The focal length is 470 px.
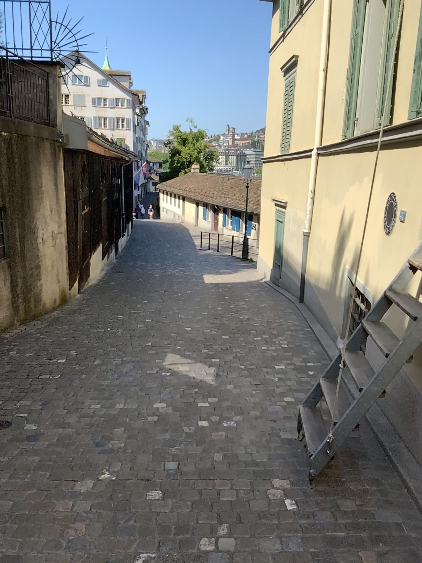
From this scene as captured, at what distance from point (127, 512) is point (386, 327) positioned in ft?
6.74

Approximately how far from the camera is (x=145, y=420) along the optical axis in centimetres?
348

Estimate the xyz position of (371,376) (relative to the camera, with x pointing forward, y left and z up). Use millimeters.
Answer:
(2480, -844, -509)

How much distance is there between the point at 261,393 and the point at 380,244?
63.2 inches

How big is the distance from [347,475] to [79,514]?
1.49m

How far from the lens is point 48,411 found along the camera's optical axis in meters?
3.64

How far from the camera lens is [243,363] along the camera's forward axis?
16.0 ft

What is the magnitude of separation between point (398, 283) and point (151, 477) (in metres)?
1.83

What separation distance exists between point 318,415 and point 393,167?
213 centimetres

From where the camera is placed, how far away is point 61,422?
11.3 ft

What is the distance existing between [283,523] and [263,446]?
0.80m

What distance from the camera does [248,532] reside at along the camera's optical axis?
2213 mm

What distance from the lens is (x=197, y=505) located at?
2422 millimetres

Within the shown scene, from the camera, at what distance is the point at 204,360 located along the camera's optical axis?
16.2 ft

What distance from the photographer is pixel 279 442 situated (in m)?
3.13

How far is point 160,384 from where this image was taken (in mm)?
4234

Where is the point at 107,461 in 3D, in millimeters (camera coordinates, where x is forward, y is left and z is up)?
(2857, 635, -1108)

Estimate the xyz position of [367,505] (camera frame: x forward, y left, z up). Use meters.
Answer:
(2.43, -0.80, -1.17)
